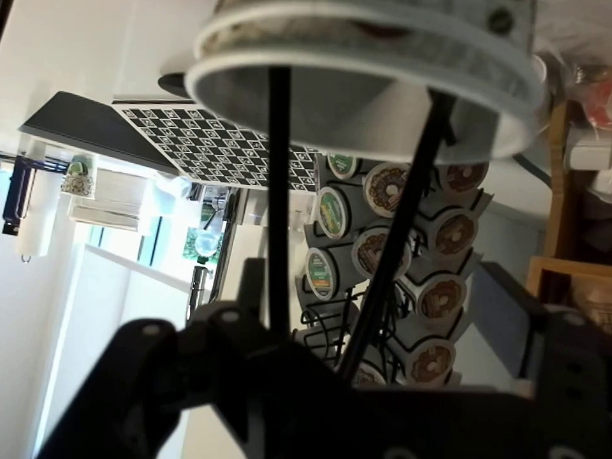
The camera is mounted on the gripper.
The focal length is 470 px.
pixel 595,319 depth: 30.9 centimetres
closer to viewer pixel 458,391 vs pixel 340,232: pixel 458,391
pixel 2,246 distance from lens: 273.3 centimetres
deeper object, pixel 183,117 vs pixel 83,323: pixel 83,323
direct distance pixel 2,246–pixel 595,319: 315.5 centimetres
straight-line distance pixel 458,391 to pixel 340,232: 33.2 centimetres
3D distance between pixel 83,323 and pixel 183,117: 240.0 centimetres
